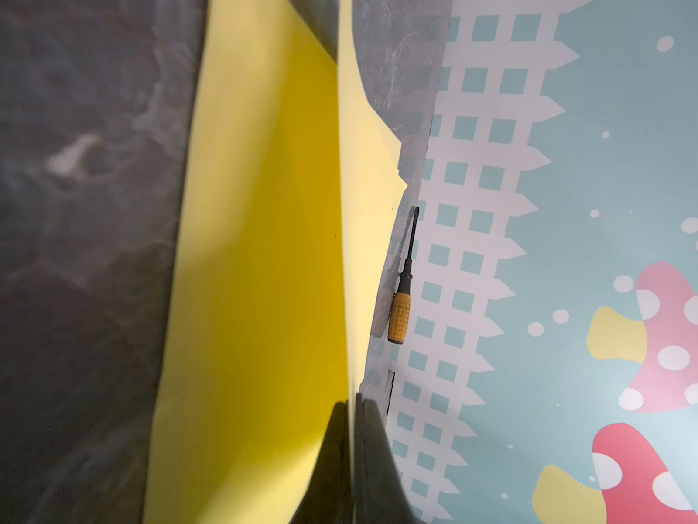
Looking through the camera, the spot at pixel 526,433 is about 0.473 meters away.
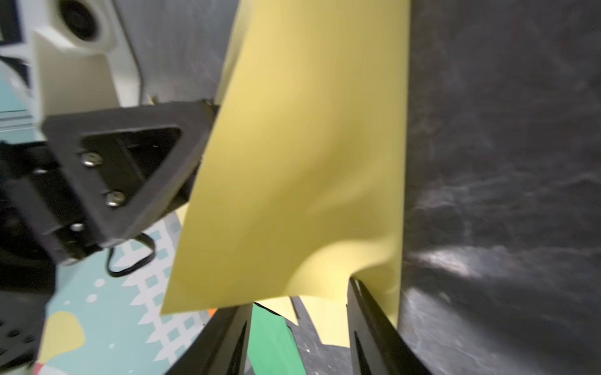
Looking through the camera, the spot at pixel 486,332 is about 0.074 meters away.
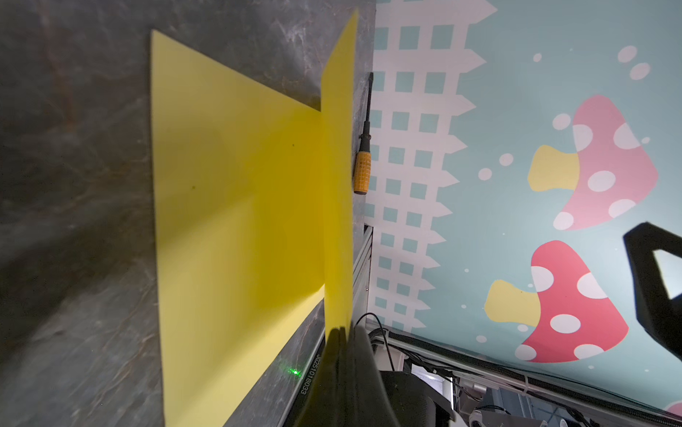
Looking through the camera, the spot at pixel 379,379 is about 0.069 meters away.
